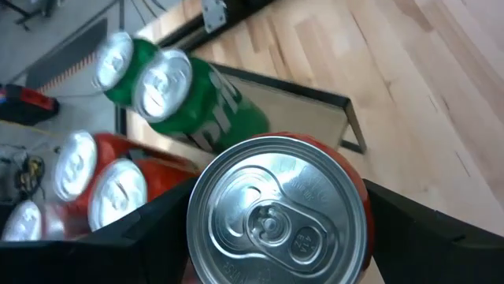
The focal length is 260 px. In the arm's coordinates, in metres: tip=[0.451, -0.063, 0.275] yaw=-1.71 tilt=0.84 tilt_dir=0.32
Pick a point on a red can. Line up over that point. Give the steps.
Red can: at (277, 212)
Going straight down, the gripper lands at: (277, 188)
Offset right in the image ~ 0.010 m
Offset up in the image ~ -0.014 m
Image right, in the arm's axes = (cos(yaw), sin(yaw)) = (cos(-1.71), sin(-1.71)) = (-0.139, -0.990)
Image up, in the arm's axes = (-sin(yaw), cos(yaw)) = (0.990, -0.139)
Move = offset right * image right + offset up * image up = 0.010 * (-0.139, -0.990) + (-0.014) * (0.990, -0.139) = (-0.015, -0.008) m
Goal = tip + move = (0.451, -0.063) + (-0.015, -0.008) = (0.436, -0.071) m
Length of the move = sqrt((-0.015)**2 + (-0.008)**2) = 0.017 m
Lined up before the move (within 0.02 m)? 0.017 < 0.02, so yes
